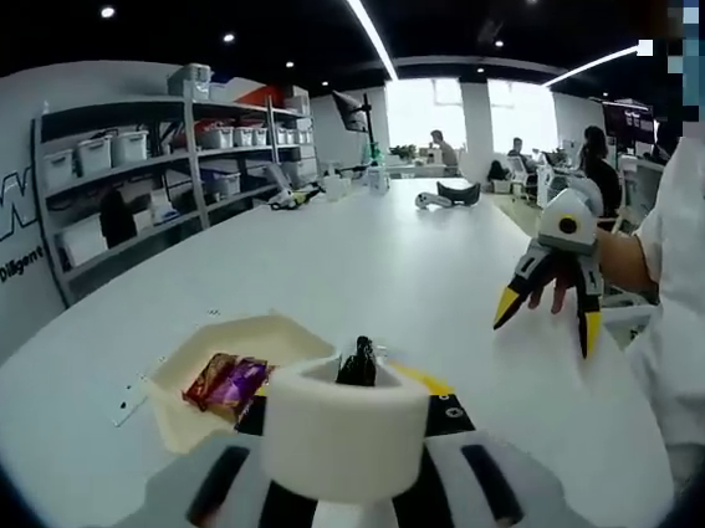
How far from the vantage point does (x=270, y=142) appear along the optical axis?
10.195 feet

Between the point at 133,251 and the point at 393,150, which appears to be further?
the point at 393,150

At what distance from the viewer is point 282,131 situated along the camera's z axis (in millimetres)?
3397

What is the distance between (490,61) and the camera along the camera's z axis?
315.0cm

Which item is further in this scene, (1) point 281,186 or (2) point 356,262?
(1) point 281,186

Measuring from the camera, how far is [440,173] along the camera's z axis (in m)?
3.139

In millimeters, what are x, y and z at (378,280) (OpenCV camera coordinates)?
(44, 27, 445)

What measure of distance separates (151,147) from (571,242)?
2.986 m

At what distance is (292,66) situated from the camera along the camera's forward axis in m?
3.265

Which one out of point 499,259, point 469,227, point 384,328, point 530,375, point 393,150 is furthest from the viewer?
point 393,150

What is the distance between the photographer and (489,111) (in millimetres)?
4229

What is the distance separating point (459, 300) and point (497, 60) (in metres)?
5.176

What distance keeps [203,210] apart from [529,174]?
4819 mm

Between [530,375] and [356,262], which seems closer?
[530,375]

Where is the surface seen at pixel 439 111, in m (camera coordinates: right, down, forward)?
(1.799, -3.138, 4.538)

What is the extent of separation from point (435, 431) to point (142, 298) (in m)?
0.634

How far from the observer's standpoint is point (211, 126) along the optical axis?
2.465m

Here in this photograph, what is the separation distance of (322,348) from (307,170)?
4.337 metres

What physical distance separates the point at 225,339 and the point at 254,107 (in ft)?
10.825

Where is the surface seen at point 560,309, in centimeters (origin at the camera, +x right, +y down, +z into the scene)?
(27.8, 6.5, 26.7)

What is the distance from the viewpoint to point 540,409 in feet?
0.549

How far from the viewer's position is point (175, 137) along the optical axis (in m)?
1.843

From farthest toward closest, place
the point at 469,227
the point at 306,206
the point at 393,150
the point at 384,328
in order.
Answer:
the point at 393,150
the point at 306,206
the point at 469,227
the point at 384,328
